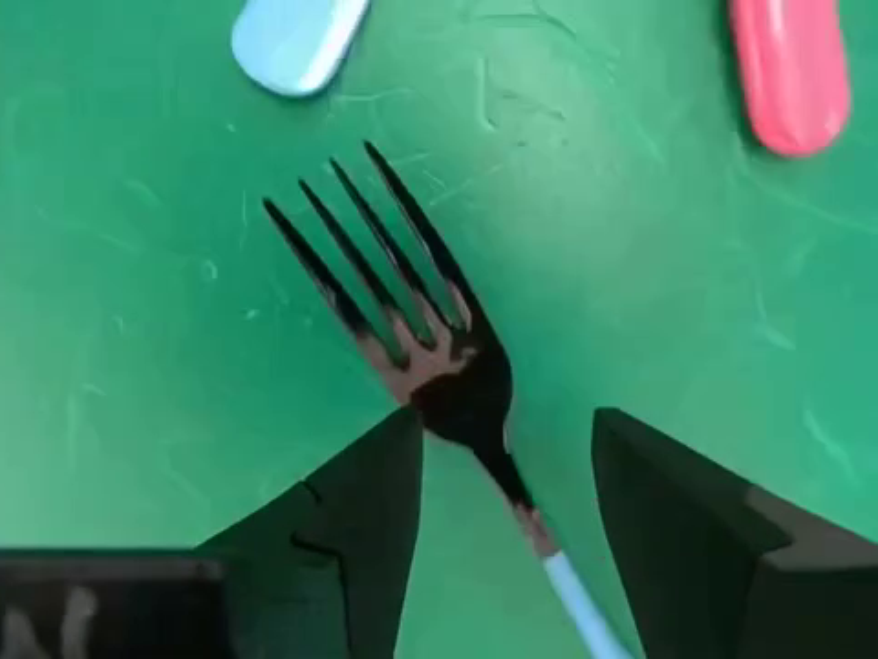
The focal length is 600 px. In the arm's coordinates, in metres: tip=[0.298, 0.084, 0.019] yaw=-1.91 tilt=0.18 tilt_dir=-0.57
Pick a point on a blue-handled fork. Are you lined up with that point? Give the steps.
Blue-handled fork: pixel (454, 374)
Where the gripper would land: (499, 404)
Offset right in the picture ~ -0.010 m
Offset up in the picture ~ 0.007 m
Picture right, in the arm's axes = (cos(yaw), sin(yaw)) = (cos(-1.91), sin(-1.91)) = (-0.333, -0.943)
Picture up, in the arm's axes = (-sin(yaw), cos(yaw)) = (0.943, -0.333)
Move = offset right * picture right + offset up * picture up = -0.010 * (-0.333, -0.943) + 0.007 * (0.943, -0.333) = (0.010, 0.007) m
Target = tip + move = (0.298, 0.084) + (0.010, 0.007) = (0.308, 0.091) m
Distance to move = sqrt(0.010**2 + 0.007**2) = 0.012 m
Lined up (within 0.02 m)? 0.012 < 0.02, so yes
